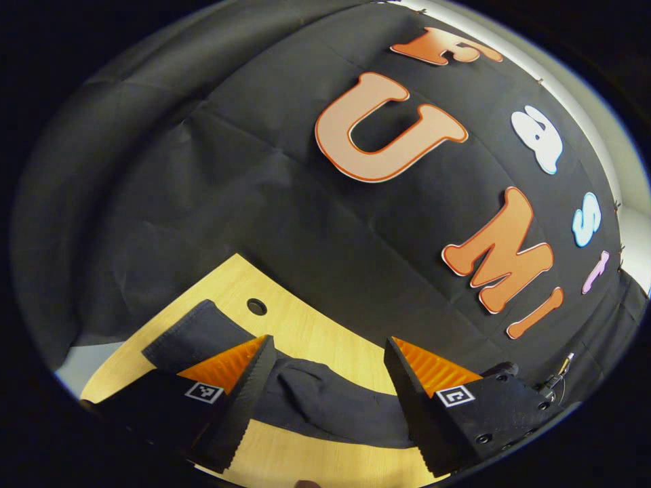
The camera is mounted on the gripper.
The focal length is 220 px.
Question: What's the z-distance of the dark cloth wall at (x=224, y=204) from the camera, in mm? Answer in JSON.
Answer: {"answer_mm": 614}

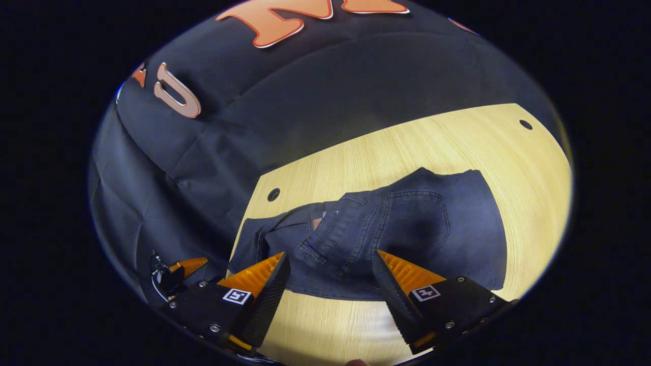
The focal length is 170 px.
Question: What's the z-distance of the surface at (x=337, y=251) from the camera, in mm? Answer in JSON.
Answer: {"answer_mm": 228}

